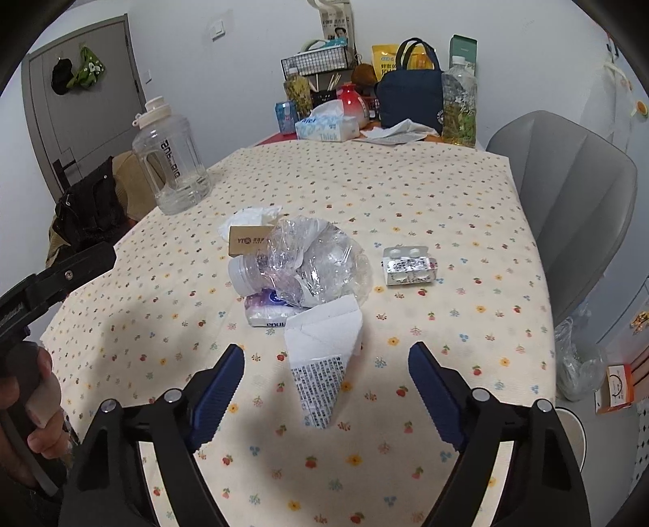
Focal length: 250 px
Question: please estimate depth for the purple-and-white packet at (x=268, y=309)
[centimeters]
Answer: ~19.0 cm

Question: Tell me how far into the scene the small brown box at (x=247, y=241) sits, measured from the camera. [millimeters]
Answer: ~202 mm

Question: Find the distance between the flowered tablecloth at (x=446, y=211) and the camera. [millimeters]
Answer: ~278 mm

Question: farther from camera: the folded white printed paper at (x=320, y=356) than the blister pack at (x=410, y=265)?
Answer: no

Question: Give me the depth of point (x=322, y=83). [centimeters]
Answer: ~69.2 cm

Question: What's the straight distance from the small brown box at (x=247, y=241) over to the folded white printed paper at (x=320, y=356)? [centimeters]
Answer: ~12.0 cm

